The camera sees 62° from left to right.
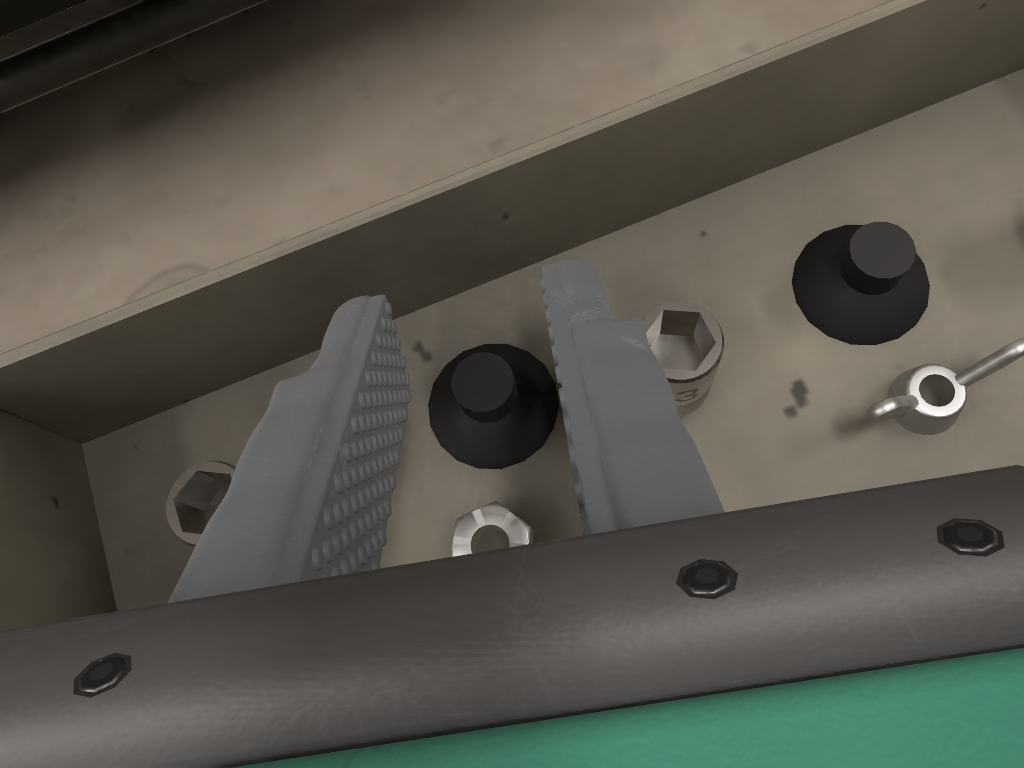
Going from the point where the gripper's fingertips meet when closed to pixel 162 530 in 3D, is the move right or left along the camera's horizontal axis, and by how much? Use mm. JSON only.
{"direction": "left", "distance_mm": 76}

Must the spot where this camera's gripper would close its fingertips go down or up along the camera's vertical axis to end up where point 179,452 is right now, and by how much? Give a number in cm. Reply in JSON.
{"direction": "down", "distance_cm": 2.9}

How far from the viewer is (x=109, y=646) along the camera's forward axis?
0.243ft

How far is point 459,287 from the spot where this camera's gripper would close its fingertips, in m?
0.03

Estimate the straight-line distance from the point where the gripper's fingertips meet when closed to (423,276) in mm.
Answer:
25

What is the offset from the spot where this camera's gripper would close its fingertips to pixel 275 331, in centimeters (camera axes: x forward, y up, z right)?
(1.5, 0.1, -4.7)

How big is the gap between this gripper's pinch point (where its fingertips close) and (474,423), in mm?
24

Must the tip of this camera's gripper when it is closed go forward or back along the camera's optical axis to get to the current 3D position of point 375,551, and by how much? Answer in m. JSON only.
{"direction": "back", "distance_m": 0.052}

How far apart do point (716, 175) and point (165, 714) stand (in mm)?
181

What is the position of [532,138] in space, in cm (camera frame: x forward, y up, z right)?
(122.2, 35.1, 2.9)

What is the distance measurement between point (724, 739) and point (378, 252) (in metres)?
0.15

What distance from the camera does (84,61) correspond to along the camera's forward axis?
1176 mm

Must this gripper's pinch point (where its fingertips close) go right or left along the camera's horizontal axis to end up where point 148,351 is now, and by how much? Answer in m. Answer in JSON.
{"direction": "left", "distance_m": 0.071}

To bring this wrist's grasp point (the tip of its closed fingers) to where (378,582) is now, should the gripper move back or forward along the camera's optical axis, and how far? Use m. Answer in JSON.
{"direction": "back", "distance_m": 0.110}

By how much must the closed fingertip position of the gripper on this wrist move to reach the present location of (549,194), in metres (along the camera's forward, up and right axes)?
(0.004, 0.030, 0.017)

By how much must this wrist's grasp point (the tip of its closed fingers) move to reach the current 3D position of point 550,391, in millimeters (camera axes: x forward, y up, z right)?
(19, -13, 17)

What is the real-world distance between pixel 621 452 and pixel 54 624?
2.51 inches

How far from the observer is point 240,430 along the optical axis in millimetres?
212

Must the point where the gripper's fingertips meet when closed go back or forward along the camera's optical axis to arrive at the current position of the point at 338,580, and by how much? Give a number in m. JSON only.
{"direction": "back", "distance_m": 0.108}

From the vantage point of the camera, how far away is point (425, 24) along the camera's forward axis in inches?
51.39
